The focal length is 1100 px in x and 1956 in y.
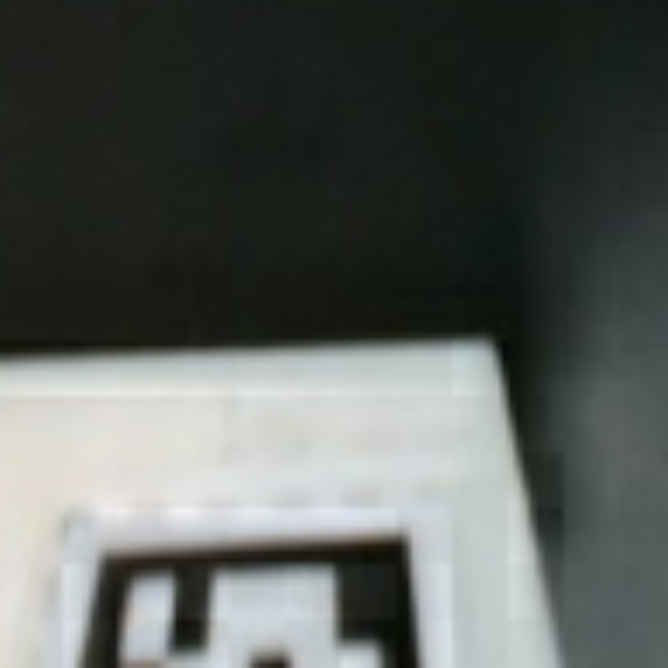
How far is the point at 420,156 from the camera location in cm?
8.8

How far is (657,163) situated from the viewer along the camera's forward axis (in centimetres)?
8.9

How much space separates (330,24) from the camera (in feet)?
0.28

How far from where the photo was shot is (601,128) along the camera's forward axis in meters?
0.09

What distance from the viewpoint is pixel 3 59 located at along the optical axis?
8.6cm

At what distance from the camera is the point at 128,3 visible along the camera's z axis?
0.278 feet

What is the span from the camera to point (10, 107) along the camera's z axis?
0.09m

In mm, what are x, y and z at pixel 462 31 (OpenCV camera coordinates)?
(10, -13, 86)

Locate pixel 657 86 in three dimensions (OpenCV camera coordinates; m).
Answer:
(0.026, -0.011, 0.087)

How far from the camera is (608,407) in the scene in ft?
0.31

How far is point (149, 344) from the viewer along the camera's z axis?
9.2 centimetres

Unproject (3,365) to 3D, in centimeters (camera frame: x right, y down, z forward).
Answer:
(-2.7, 0.1, 9.2)

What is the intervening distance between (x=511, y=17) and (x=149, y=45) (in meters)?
0.03
